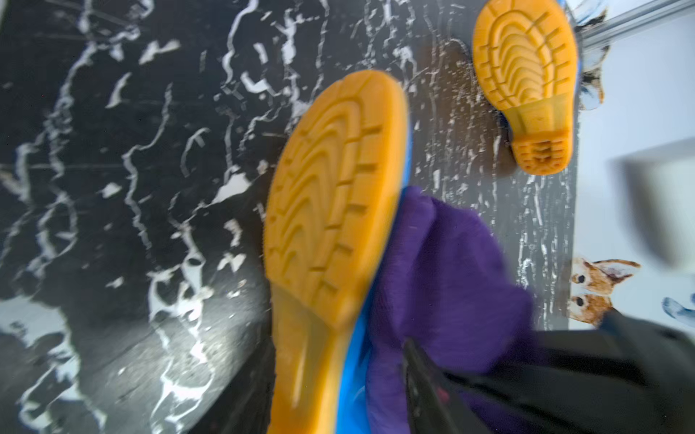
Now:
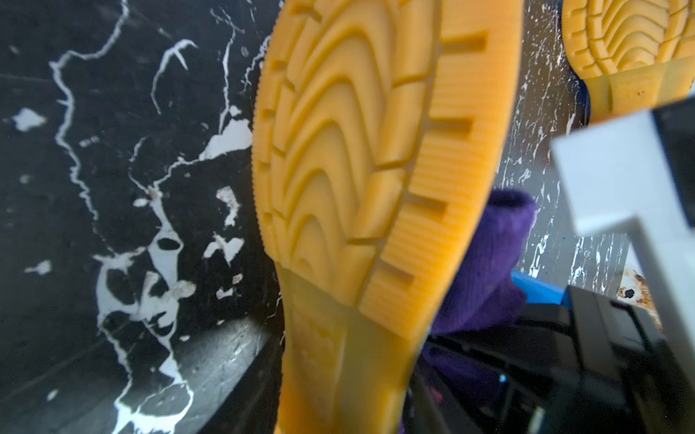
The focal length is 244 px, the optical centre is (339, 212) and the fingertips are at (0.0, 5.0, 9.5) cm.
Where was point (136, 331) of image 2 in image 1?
[174, 325]
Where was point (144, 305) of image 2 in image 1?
[179, 306]
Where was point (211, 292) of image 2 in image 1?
[223, 294]
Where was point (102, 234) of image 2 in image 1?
[153, 258]
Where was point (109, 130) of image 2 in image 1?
[157, 190]
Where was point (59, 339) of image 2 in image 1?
[126, 331]
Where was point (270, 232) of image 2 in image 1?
[271, 261]
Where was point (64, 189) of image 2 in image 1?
[130, 231]
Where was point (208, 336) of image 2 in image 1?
[223, 327]
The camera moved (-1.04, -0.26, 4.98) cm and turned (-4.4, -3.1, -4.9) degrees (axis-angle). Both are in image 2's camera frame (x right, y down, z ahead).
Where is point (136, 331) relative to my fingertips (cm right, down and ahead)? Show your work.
Same point in image 1: (174, 325)
Lens distortion: small
With the camera's turn undone = (174, 325) rotated by (4.4, 3.1, 4.9) degrees = (189, 287)
Parallax in x = 189 - 136 = 53 px
Pixels from centre = 189 - 339 = -150 px
Depth = (focal length * move right - pixels from centre * move ahead) / parallax = (244 * (-1.04) - (-150) * 4.98) / 53 = (-253.76 - (-747)) / 53 = 493.24 / 53 = 9.3 cm
Right of the camera: about -7.8 cm
Down from the camera: about 4.3 cm
Offset = (right, down, depth) - fingertips = (-7.8, 4.3, 9.3) - (0.0, 5.0, 9.5) = (-7.8, -0.7, -0.2) cm
Between the fingers? no
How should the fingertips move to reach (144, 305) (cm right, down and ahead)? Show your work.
Same point in image 1: (179, 306)
Lens distortion: small
With the camera's turn undone = (179, 306) rotated by (4.4, 3.1, 4.9) degrees = (195, 270)
Parallax in x = 195 - 144 = 51 px
Pixels from centre = 195 - 339 = -144 px
Depth = (focal length * move right - pixels from centre * move ahead) / parallax = (244 * (-1.04) - (-144) * 4.98) / 51 = (-253.76 - (-717.12)) / 51 = 463.36 / 51 = 9.1 cm
Right of the camera: about -7.3 cm
Down from the camera: about 3.3 cm
Offset = (right, down, depth) - fingertips = (-7.3, 3.3, 9.1) - (0.0, 5.0, 9.5) = (-7.3, -1.7, -0.4) cm
Between the fingers? no
